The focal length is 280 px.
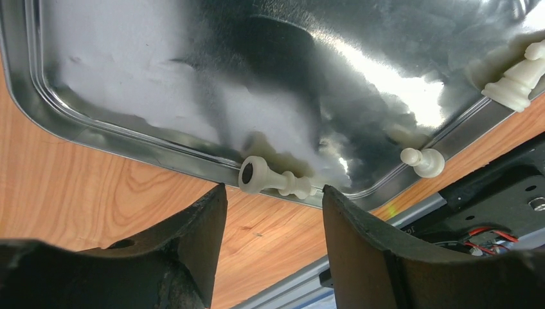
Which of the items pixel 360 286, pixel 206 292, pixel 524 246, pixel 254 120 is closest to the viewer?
pixel 360 286

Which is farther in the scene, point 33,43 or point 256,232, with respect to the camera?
point 256,232

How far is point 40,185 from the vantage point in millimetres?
151

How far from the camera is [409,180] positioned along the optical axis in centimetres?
16.6

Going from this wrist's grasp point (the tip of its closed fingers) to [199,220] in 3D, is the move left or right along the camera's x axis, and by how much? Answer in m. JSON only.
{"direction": "left", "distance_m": 0.025}

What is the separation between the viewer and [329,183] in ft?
0.560

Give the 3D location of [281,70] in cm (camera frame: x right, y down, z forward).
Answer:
(0.2, -3.5, 11.1)

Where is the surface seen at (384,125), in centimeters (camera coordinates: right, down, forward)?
(5.3, -1.6, 13.8)

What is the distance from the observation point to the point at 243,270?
25.8 cm

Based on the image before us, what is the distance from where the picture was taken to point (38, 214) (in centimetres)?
17.0

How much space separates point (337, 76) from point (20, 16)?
0.112 meters

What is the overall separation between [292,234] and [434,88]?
0.141 metres

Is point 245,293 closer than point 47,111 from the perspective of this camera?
No

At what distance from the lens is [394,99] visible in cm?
12.7

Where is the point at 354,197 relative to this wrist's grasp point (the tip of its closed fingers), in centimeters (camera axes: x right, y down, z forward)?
(5.2, 0.9, 3.3)

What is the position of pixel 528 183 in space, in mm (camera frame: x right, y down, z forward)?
(165, 17, 180)

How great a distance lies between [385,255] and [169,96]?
10.0 centimetres

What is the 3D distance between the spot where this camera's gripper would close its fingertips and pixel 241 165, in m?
0.023

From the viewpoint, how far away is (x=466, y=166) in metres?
0.171

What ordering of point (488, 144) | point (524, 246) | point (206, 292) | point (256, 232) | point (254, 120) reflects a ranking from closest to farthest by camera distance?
point (206, 292) < point (254, 120) < point (488, 144) < point (256, 232) < point (524, 246)

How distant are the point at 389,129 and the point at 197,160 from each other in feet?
0.327

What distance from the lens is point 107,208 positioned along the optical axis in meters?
0.171

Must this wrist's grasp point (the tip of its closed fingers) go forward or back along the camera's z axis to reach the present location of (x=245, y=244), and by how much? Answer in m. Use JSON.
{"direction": "forward", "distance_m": 0.072}

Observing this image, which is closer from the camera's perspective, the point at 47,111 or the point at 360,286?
the point at 360,286

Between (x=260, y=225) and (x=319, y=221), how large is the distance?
43mm

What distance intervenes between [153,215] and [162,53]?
0.382 ft

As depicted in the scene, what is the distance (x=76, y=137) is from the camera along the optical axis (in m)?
0.122
